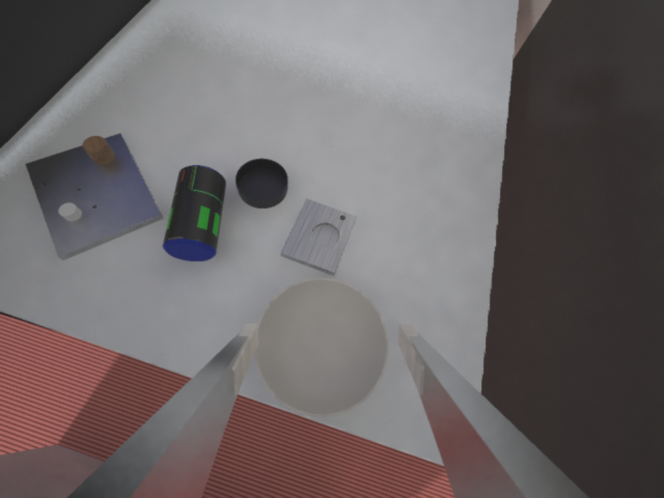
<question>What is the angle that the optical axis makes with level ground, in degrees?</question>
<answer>64°</answer>
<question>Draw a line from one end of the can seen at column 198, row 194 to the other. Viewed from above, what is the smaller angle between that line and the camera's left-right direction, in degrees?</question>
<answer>89°</answer>
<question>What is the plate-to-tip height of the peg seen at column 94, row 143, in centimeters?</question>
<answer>2.8 cm</answer>
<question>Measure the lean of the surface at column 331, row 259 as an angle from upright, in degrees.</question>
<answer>90°</answer>
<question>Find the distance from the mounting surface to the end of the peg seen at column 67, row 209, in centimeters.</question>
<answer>1.4 cm</answer>
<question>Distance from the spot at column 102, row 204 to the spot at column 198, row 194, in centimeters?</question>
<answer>15.8 cm</answer>
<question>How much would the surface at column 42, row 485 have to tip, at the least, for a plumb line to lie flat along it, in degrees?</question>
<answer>0°</answer>
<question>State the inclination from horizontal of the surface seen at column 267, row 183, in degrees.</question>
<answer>0°</answer>
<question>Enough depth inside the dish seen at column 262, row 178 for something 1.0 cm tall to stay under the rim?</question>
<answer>Yes</answer>
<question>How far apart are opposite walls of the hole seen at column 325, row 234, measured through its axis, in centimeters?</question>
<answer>4.2 cm</answer>
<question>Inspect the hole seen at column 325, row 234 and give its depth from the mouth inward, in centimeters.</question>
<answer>0.7 cm</answer>
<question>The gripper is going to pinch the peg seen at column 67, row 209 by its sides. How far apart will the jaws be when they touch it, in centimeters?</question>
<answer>2.1 cm</answer>
